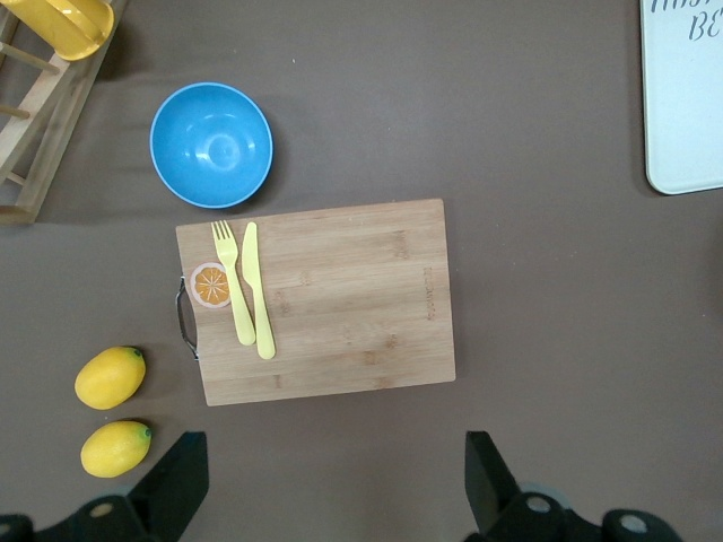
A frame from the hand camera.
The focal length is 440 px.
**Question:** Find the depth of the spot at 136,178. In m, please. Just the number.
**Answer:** 0.536

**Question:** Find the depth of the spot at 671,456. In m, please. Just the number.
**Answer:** 0.612

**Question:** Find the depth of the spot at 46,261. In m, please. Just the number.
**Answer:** 0.548

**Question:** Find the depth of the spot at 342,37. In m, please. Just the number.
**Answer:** 0.517

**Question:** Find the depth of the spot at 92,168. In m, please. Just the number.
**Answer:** 0.532

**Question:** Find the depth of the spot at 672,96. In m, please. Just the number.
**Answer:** 0.536

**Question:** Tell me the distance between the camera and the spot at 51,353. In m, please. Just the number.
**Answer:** 0.566

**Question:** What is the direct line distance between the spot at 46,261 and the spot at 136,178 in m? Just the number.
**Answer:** 0.158

